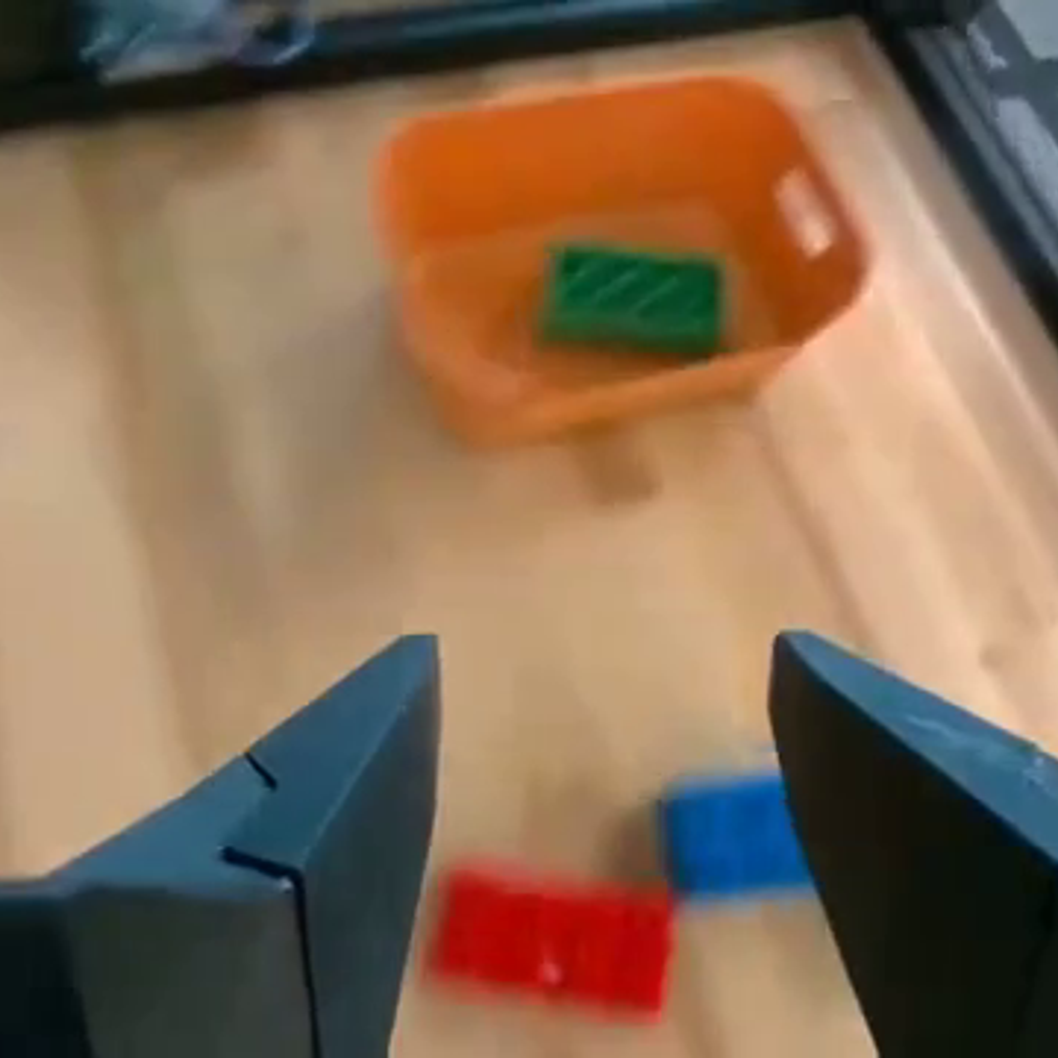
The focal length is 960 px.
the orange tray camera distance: 306 mm.
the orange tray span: 156 mm.
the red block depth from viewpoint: 255 mm.
